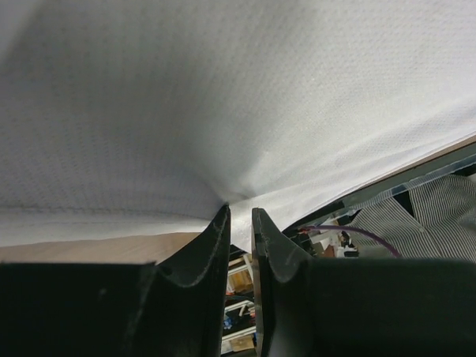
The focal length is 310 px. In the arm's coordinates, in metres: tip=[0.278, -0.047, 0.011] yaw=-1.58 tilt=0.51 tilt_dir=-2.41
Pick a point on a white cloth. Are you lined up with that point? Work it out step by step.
White cloth: at (159, 101)
Going straight down, the gripper lands at: (232, 182)
Offset right in the picture ≈ -0.016 m
Offset up in the picture ≈ 0.065 m
Picture right, in the arm's axes = (cos(yaw), sin(yaw)) = (cos(-1.58), sin(-1.58)) = (-0.009, -1.000)
Picture up, in the arm's axes = (-sin(yaw), cos(yaw)) = (1.000, -0.009)
Move = offset right × picture right + offset up × picture up = -0.016 × (-0.009, -1.000) + 0.065 × (1.000, -0.009) = (0.065, 0.015) m
New position = tip + move = (0.278, -0.047) + (0.065, 0.015) = (0.343, -0.032) m
Length of the move = √(0.065² + 0.015²) = 0.067 m
Lined up (within 0.02 m)? 0.067 ≥ 0.02, so no
